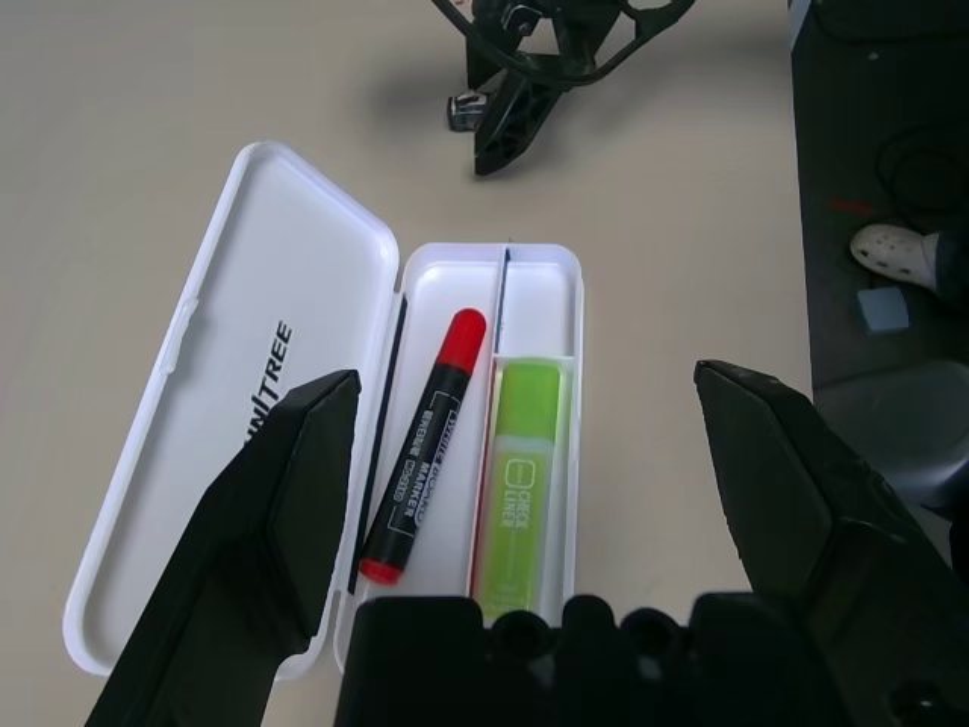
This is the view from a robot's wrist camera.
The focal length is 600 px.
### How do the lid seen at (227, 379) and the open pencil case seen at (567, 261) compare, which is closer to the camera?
The lid is in front.

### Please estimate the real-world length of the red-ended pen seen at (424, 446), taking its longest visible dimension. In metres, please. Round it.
Probably 0.12 metres.

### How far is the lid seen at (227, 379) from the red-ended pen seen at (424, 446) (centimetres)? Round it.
Approximately 8 centimetres.

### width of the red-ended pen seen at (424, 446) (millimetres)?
Best guess: 17 millimetres.

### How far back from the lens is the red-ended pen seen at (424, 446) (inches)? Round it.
Approximately 10 inches.

